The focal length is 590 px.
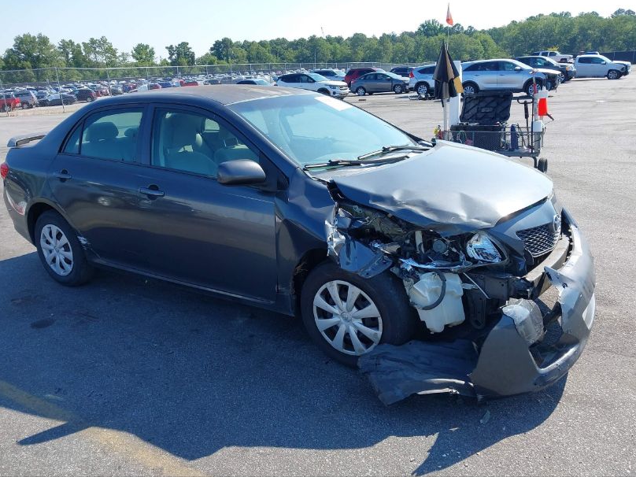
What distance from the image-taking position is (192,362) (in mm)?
4209

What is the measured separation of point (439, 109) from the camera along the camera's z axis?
2331 centimetres

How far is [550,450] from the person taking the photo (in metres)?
3.06

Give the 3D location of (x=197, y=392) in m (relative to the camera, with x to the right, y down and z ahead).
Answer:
(-0.78, 0.99, 3.83)

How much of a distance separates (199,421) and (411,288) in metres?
1.49

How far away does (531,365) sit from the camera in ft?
10.6

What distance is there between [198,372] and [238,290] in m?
0.67

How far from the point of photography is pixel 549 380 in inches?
130

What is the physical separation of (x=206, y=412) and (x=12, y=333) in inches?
87.9

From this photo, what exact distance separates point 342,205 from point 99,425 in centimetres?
200

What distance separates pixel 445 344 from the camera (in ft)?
12.1

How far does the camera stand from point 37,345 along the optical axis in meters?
4.61

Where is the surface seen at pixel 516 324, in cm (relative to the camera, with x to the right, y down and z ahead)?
(108, 47, 321)

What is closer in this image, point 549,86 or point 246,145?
point 246,145

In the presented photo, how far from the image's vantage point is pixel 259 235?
412 cm

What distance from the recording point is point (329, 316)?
157 inches

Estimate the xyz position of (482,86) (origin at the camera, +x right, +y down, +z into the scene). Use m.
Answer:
(8.08, -7.46, 29.24)

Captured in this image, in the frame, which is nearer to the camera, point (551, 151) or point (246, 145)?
point (246, 145)

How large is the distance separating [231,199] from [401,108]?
2191 cm

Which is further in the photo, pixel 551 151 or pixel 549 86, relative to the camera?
pixel 549 86

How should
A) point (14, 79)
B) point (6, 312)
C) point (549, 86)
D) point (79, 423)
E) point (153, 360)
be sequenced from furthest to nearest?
1. point (14, 79)
2. point (549, 86)
3. point (6, 312)
4. point (153, 360)
5. point (79, 423)

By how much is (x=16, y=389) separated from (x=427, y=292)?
280 centimetres

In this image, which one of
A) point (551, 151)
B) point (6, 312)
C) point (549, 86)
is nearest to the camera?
point (6, 312)
